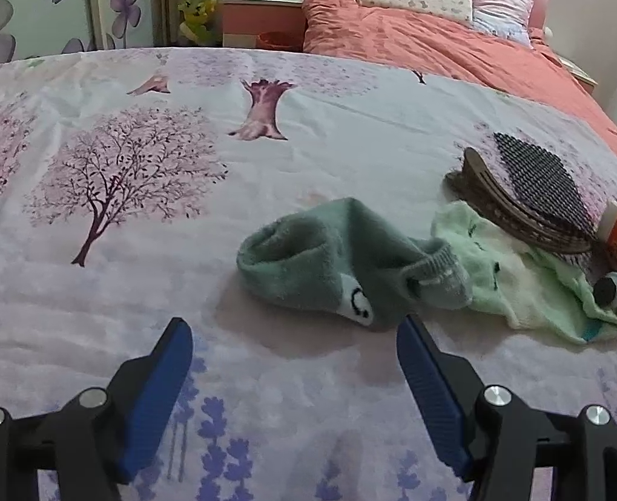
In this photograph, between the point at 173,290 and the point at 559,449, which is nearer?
the point at 559,449

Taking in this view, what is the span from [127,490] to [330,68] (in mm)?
356

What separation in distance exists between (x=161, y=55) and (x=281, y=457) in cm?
36.0

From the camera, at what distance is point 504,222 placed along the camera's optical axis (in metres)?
0.199

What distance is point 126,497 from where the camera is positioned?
0.317 feet

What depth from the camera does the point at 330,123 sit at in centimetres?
25.8

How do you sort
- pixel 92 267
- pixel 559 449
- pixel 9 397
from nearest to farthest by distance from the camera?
pixel 559 449 → pixel 9 397 → pixel 92 267

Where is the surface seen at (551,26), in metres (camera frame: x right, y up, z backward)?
(1.648, 1.466, -1.763)

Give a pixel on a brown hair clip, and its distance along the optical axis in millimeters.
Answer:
(491, 201), 204 millimeters

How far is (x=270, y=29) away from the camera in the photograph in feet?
5.212

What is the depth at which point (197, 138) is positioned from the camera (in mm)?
228

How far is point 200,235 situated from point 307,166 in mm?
81

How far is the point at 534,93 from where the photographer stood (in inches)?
44.59

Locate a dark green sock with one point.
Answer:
(329,262)

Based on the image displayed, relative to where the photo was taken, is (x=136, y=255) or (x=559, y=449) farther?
(x=136, y=255)

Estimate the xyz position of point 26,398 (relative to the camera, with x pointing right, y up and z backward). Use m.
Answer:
(-0.112, -0.061, -0.109)

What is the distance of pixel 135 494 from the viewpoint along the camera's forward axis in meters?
0.098

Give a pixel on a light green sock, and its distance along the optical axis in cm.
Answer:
(510,275), 17.0 cm

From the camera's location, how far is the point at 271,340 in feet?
0.480

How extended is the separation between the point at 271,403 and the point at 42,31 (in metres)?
1.298
